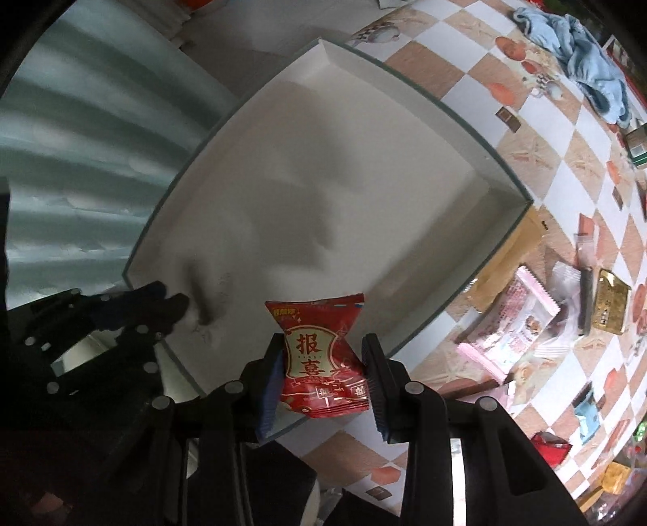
**Question:** I want to know how far the surface at (276, 103) is from the camera. (Unit: centimeters)
**Answer:** 18.2 centimeters

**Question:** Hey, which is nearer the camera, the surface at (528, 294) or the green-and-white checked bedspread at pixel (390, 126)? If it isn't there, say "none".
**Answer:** none

**Question:** How far away does the red snack packet at pixel (320, 360) sit from the point where this was shot (centimeters)? If it isn't there, say "none".
**Answer:** 10.1 centimeters

